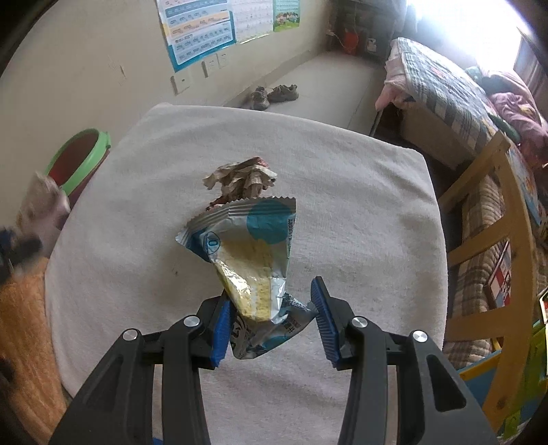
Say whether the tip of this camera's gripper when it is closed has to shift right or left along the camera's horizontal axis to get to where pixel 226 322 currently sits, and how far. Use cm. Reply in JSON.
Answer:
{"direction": "left", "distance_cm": 2.2}

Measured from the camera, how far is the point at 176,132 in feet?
0.953

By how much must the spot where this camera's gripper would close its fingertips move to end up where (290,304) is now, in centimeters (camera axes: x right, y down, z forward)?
(0.7, -0.1, -3.3)

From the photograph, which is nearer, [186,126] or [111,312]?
[111,312]

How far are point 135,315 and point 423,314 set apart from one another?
0.307 metres

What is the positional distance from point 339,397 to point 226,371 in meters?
0.108

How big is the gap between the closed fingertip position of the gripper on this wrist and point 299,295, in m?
0.066

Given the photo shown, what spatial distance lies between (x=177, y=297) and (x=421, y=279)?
0.844ft

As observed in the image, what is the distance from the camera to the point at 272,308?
92mm

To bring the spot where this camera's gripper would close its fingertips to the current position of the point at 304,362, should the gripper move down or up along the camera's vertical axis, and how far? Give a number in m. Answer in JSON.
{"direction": "down", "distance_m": 0.081}

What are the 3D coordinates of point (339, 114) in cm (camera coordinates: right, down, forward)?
(35.9, -64.3, 99.3)

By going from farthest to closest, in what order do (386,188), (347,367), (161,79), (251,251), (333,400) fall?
(161,79), (386,188), (333,400), (251,251), (347,367)

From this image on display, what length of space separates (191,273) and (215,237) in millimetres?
115

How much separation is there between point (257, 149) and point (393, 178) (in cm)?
18.6

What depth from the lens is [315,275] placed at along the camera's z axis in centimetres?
19.5

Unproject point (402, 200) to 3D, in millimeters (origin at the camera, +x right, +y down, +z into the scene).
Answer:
(162, -39, 228)

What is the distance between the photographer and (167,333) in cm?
6.6

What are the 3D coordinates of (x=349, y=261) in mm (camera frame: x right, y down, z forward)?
(75, 31, 199)

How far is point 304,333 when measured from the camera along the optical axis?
0.562 feet

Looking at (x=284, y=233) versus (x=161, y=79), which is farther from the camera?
(x=161, y=79)

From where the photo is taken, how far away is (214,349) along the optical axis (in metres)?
0.066

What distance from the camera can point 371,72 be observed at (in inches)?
52.79

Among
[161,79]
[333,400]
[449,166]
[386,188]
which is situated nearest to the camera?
[333,400]

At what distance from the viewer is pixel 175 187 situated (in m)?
0.243

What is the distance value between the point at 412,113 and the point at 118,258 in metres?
0.628

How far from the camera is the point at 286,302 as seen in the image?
0.316ft

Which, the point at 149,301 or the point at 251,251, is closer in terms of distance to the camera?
the point at 251,251
